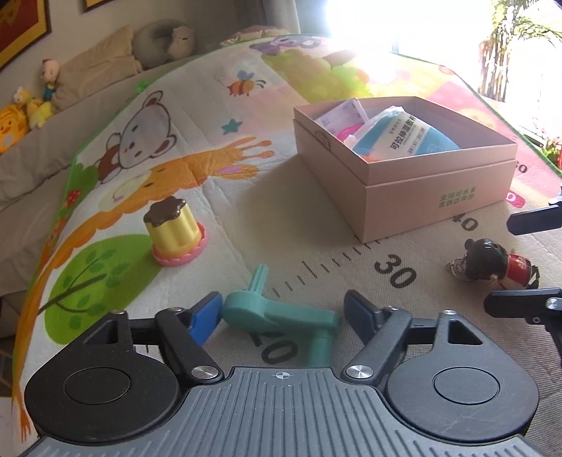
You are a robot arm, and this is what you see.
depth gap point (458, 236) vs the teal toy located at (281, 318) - 5.2 centimeters
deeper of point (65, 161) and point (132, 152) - point (65, 161)
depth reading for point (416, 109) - 32.6 centimeters
